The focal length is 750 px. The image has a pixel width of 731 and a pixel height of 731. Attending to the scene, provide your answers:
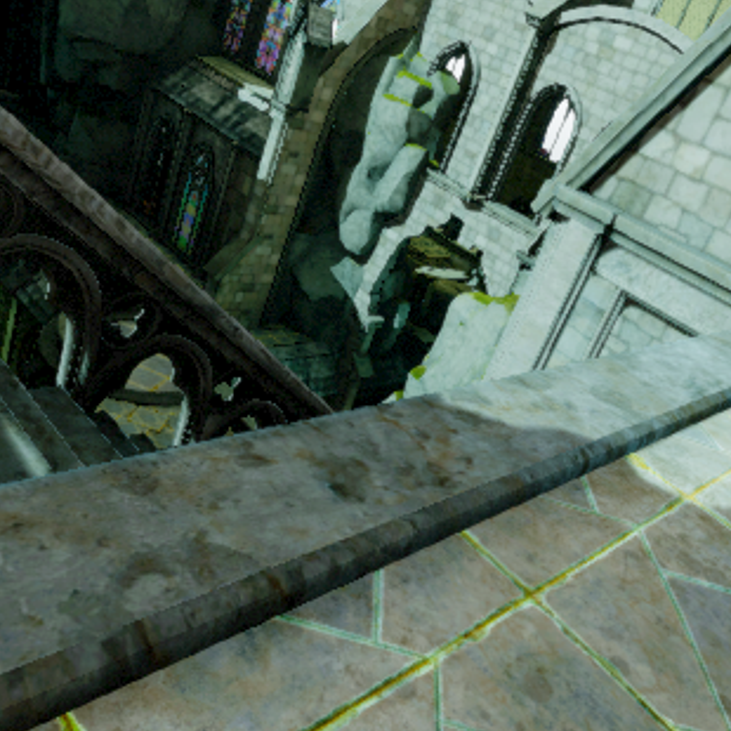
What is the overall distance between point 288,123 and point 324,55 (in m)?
2.62

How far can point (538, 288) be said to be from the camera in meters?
9.08

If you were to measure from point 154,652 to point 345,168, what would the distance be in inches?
1105

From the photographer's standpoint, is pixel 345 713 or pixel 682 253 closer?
pixel 345 713

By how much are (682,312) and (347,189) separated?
860 inches

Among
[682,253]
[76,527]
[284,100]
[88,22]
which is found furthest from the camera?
[88,22]

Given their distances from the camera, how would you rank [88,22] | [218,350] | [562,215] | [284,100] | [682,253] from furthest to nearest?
[88,22]
[284,100]
[562,215]
[682,253]
[218,350]

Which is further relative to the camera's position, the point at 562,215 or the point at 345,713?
the point at 562,215

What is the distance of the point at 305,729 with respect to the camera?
1.55m

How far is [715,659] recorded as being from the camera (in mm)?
2138

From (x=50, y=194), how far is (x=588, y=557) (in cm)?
293

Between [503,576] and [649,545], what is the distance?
694 mm

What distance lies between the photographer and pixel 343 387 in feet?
104

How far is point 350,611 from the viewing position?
1854 mm

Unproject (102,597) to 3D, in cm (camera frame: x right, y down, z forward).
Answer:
(-51, 45, 156)

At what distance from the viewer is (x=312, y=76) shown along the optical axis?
2562cm

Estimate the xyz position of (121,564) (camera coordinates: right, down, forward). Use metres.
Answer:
(-0.50, 0.41, 1.64)

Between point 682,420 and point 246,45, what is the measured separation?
3482cm

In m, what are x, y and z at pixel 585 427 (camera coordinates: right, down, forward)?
(0.89, 0.24, 2.98)

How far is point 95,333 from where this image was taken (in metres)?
4.32

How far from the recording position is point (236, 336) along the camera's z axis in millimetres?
4920

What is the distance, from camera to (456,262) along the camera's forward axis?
4399 centimetres

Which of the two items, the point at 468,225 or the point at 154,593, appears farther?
the point at 468,225
